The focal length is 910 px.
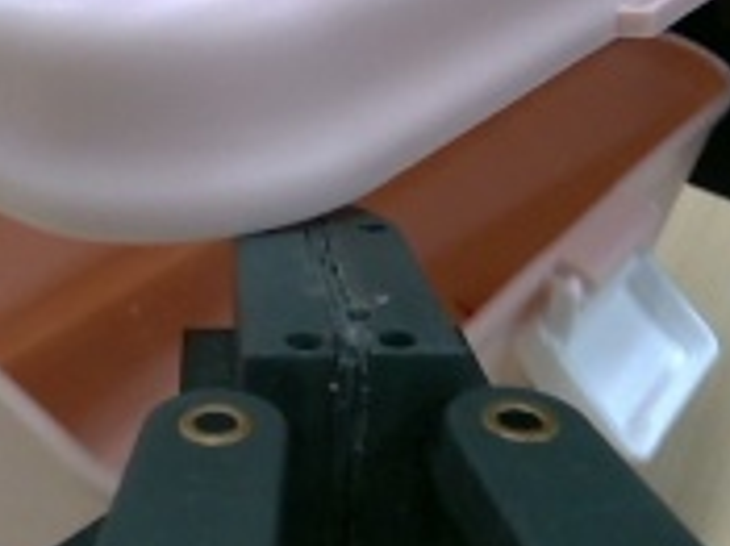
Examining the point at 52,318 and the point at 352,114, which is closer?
the point at 352,114

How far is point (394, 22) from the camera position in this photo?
0.344 feet

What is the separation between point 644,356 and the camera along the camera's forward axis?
0.658 feet

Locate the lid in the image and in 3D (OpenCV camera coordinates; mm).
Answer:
(252, 27), at (-12, -25, 90)

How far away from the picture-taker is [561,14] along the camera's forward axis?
151 mm

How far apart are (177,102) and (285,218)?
17 mm

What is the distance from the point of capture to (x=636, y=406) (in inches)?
7.49

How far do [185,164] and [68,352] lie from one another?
22.9cm

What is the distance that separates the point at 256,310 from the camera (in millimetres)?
82

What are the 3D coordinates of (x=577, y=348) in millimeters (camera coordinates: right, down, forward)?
(41, 15, 189)

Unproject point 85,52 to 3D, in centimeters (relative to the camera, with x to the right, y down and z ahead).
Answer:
(-2.8, -2.2, 8.6)

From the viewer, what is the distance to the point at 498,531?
0.062 m

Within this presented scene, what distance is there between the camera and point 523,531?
6.0 cm

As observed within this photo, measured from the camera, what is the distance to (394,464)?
0.257 ft

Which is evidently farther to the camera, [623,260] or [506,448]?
[623,260]

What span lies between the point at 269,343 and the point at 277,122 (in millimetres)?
28

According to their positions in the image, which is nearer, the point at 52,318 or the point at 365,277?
the point at 365,277
